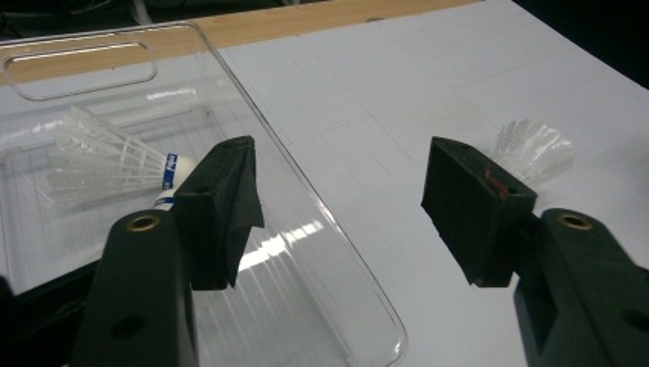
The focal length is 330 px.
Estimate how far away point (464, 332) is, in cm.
21.5
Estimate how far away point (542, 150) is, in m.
0.265
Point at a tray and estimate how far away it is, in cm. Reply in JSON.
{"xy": [305, 314], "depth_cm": 20.5}
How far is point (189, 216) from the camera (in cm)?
7.7
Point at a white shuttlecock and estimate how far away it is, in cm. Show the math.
Location: (533, 153)
Edges: (502, 129), (561, 172)
Size in pixels = √((561 - 502)² + (172 - 129)²) = 73 px
True size ≈ 5.8 cm
Depth = focal length × true size / size in pixels = 330 × 5.8 / 73 = 26.2 cm
